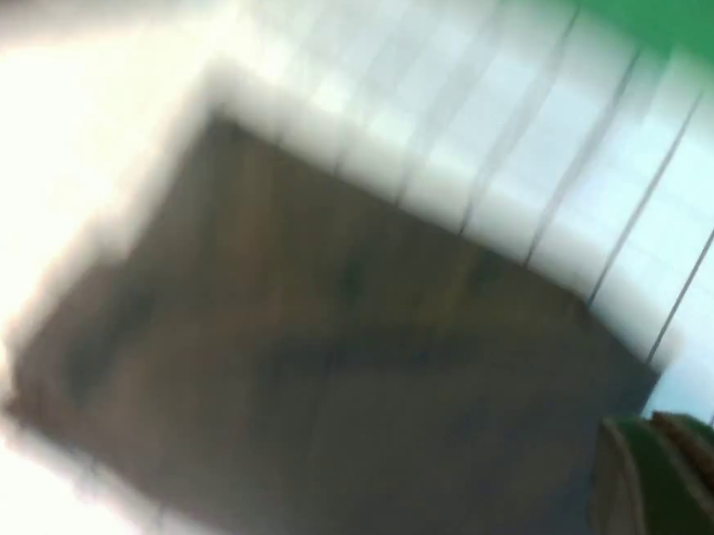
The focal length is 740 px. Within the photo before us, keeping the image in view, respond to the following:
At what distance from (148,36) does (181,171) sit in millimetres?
116

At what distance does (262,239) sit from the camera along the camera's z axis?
48.5cm

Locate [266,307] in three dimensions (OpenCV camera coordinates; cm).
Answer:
(-5.7, 2.5, 47.0)

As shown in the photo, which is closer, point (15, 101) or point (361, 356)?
point (361, 356)

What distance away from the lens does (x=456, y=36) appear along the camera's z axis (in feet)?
1.76

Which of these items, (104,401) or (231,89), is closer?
(104,401)

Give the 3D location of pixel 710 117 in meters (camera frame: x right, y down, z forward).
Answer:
(0.244, -0.104, 0.511)

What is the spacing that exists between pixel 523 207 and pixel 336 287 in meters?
0.14

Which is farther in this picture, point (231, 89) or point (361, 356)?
point (231, 89)

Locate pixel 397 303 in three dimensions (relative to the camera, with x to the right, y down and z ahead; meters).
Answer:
(0.025, 0.023, 0.467)

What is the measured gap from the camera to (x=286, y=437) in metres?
0.44

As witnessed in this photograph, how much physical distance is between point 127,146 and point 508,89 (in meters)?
0.27

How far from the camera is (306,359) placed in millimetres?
457

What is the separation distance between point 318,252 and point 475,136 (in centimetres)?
13.7

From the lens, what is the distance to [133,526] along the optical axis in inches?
16.76

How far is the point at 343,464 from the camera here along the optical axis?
0.43 m

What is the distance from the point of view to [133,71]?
1.774 feet

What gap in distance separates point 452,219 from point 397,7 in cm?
17.2

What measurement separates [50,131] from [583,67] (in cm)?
37.7

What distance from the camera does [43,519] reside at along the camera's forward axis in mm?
429

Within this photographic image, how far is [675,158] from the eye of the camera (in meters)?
0.50
